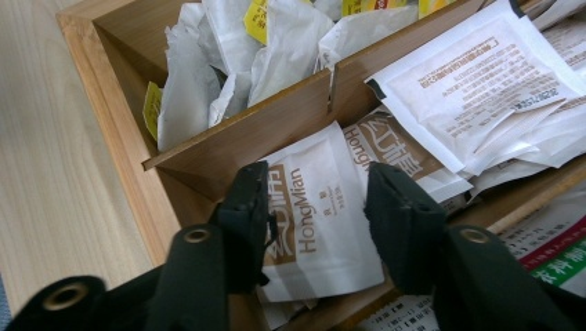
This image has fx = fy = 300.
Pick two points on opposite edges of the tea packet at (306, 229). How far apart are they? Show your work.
Real size ≈ 6.3 cm
Opposite edges: (285, 148), (324, 295)
Size in the image = √((324 - 285)² + (295 - 148)²) = 152 px
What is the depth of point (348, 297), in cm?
10.0
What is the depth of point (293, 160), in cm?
13.1
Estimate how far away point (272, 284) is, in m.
0.108
